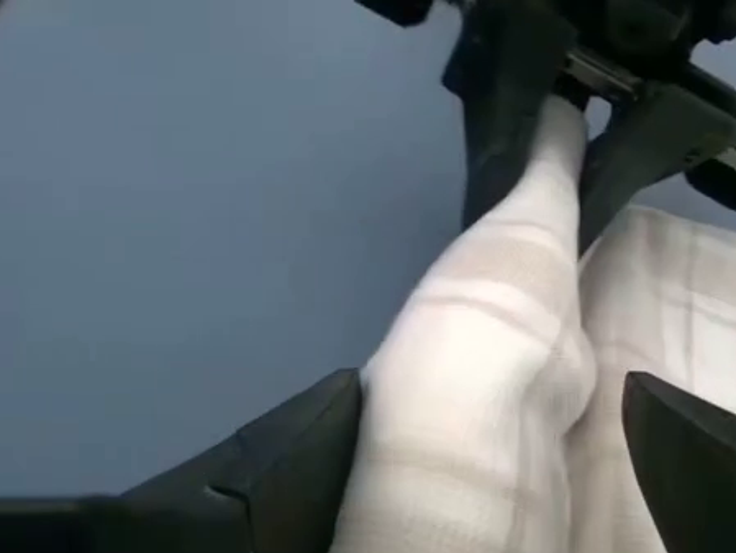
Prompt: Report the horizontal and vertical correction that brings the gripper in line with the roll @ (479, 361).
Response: left: 0.004 m, up: 0.006 m

